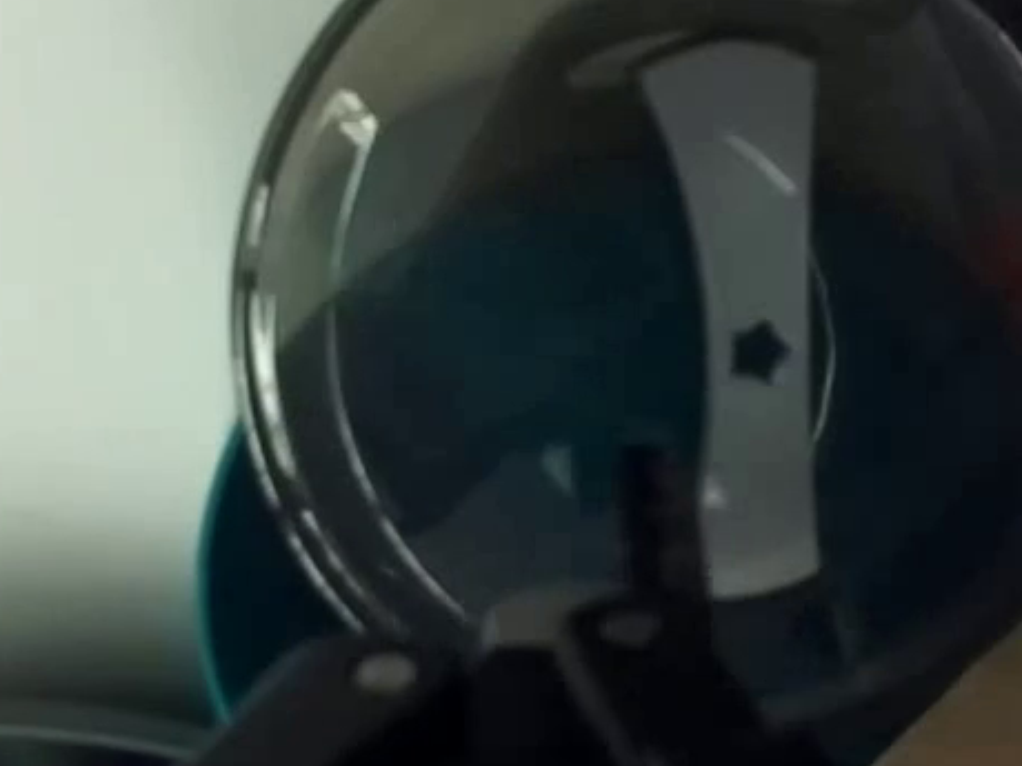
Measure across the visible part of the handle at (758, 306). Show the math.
True span ≈ 6.4 cm
Endpoints: (723, 40), (796, 584)
Span in the image = √((796 − 723)² + (584 − 40)²) = 549 px
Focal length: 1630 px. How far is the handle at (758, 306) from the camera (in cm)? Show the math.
Depth = focal length × true span / span in the image = 1630 × 6.4 / 549 = 19.0 cm
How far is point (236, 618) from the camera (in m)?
0.202
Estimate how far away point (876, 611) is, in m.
0.202
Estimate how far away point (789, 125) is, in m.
0.179
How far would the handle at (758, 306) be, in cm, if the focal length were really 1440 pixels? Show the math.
Depth = focal length × true span / span in the image = 1440 × 6.4 / 549 = 16.8 cm
